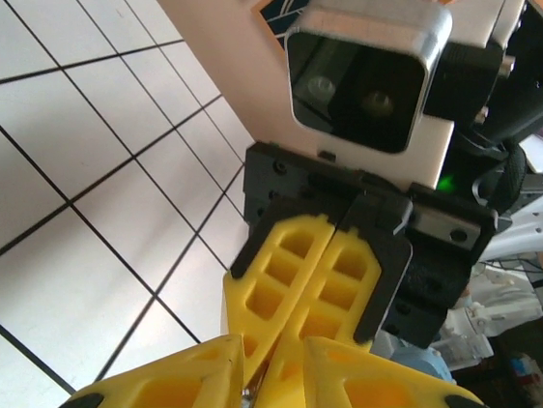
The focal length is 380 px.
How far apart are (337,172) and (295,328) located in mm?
66

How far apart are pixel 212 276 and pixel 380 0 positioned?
326 millimetres

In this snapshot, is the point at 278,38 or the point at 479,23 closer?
the point at 479,23

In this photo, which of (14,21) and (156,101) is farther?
(156,101)

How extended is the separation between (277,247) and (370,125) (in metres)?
0.05

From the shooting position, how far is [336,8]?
0.11 meters

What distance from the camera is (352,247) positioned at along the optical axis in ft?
0.42

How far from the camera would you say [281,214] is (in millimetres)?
137

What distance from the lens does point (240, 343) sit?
0.09m

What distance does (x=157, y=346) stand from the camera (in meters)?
0.29

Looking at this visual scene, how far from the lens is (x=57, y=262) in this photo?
25.8 cm

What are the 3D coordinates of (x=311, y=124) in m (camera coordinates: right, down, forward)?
(0.014, -0.029, 0.139)

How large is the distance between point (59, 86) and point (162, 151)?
0.387 ft

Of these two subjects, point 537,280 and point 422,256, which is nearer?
point 422,256

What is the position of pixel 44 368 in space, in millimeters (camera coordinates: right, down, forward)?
(-134, 98, 220)

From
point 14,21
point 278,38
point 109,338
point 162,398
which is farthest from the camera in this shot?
point 278,38

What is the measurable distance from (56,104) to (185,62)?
281mm

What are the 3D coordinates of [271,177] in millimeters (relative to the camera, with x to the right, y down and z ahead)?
(0, -11, 163)

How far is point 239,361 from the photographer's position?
0.08 meters

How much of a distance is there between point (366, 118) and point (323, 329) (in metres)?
0.07

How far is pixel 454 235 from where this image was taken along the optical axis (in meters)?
0.15

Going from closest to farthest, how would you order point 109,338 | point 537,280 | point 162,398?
point 162,398 → point 109,338 → point 537,280

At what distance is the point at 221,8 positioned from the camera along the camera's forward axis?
2.061 ft
